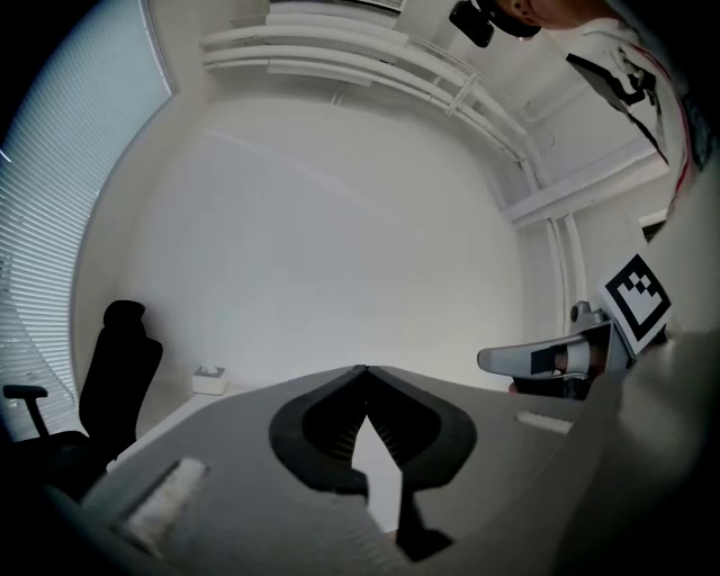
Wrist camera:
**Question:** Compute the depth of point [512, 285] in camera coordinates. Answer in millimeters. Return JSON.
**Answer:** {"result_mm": 1105}

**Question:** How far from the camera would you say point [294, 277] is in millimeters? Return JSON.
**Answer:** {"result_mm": 693}

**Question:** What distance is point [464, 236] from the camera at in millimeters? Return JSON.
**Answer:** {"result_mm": 1005}

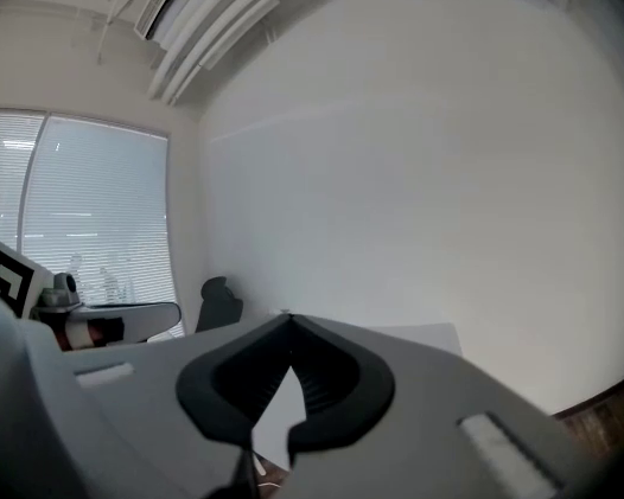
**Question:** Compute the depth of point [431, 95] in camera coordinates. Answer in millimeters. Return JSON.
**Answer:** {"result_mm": 469}

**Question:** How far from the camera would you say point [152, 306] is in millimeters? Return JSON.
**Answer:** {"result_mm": 132}

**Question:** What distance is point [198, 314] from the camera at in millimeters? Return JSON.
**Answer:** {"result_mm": 1191}

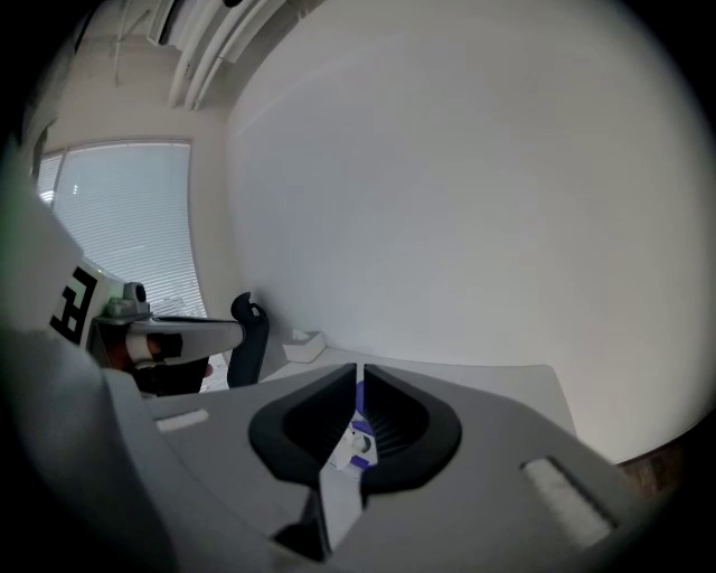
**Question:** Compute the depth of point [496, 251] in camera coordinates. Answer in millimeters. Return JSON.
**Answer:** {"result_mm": 281}

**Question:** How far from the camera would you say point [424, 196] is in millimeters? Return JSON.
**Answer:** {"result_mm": 333}

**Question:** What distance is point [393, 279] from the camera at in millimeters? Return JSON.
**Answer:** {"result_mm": 423}

